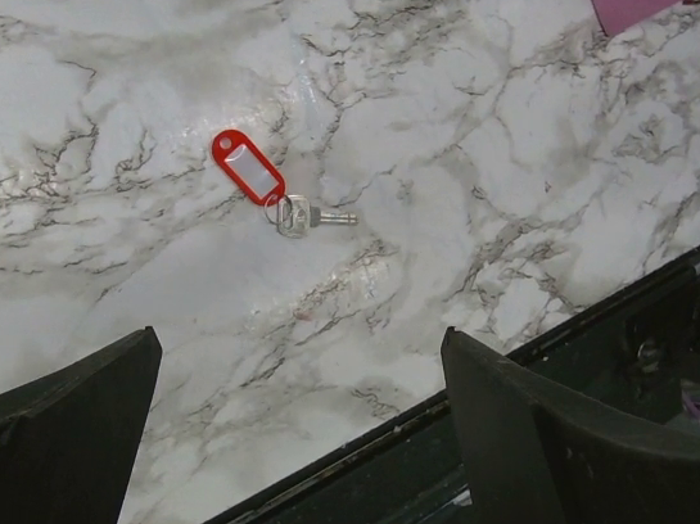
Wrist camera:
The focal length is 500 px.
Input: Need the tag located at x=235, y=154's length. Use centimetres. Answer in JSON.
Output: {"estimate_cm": 4.8}
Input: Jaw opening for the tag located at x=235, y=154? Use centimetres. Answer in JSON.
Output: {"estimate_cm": 2.1}
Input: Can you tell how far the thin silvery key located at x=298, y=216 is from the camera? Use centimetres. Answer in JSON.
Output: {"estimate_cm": 29.9}
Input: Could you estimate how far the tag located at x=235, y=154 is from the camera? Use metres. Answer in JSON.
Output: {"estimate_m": 0.277}
